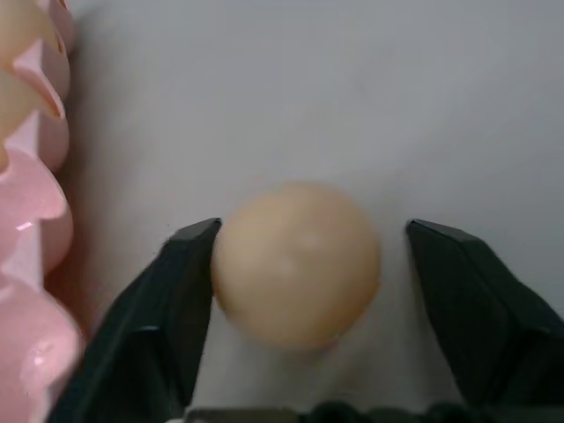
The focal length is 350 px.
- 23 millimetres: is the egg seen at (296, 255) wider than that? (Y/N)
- Y
